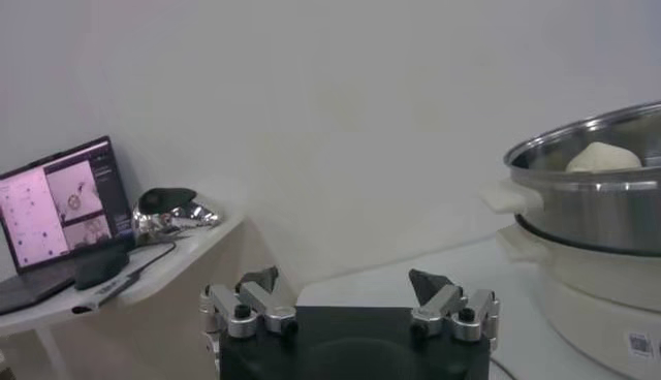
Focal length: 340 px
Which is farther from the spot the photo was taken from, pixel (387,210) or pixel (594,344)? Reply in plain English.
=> Between pixel (387,210) and pixel (594,344), the greater distance from the camera belongs to pixel (387,210).
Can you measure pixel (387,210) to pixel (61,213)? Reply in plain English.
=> Measured point to point, pixel (387,210) and pixel (61,213) are 0.776 m apart.
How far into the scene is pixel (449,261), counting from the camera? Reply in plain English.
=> The camera's distance to pixel (449,261) comes out to 0.690 m.
